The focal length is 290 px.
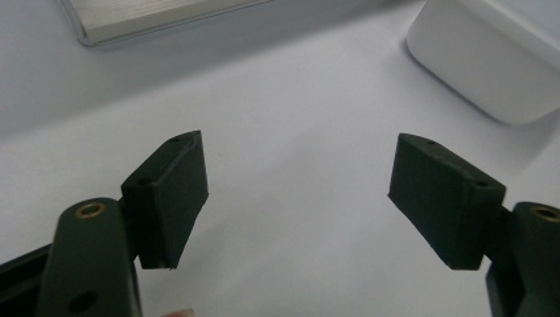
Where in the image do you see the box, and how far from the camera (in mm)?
(488, 60), 199 mm

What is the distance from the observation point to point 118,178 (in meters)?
0.145

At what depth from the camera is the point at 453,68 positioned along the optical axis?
0.218 metres

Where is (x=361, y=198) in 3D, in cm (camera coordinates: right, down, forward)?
(4.7, 2.3, 16.8)

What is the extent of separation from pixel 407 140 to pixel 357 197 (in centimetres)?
7.5

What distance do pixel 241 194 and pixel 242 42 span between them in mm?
115

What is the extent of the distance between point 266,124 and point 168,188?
10.7 cm

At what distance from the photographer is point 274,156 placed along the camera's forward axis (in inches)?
6.66

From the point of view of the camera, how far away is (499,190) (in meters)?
0.072

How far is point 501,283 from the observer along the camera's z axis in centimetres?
6.7

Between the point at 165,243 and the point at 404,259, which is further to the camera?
the point at 404,259

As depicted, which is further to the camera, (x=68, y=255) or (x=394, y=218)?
(x=394, y=218)

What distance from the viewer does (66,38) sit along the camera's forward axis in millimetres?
178

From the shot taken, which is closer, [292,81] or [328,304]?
[328,304]

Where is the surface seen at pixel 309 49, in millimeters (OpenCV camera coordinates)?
(22, -83, 217)

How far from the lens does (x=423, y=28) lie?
21.7cm

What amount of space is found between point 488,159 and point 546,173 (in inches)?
1.89

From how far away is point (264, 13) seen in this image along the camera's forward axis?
0.739 ft
